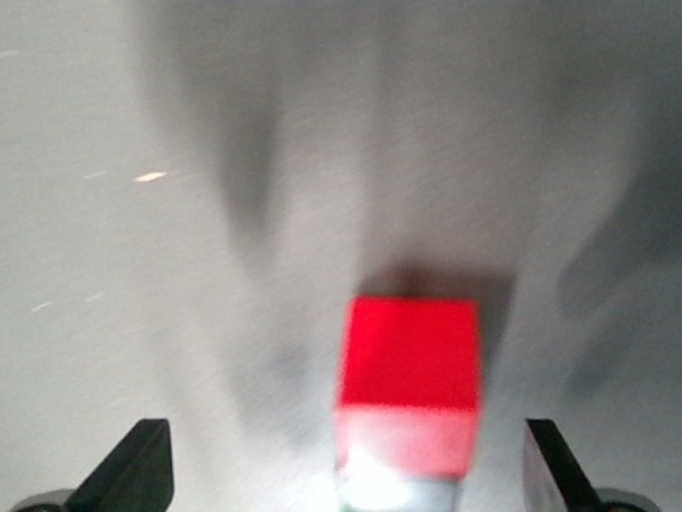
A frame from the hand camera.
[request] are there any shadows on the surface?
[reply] yes, there are soft dark shadows across it.
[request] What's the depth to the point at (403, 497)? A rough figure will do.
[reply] The camera is 16 cm from the point at (403, 497).
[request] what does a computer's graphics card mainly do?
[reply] renders images for the display
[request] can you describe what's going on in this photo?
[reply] a red block sits on a plain grey surface, between two dark gripper fingers at the bottom edge. soft shadows fall across the surface, and there's a bright glare on the near side of the block.
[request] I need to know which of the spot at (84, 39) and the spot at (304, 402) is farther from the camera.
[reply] That's the spot at (304, 402).
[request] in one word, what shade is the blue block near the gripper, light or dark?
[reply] red
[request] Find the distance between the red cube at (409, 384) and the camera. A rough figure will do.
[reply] 14 cm, roughly.
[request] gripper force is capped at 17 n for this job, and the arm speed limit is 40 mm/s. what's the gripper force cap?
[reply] 17 n
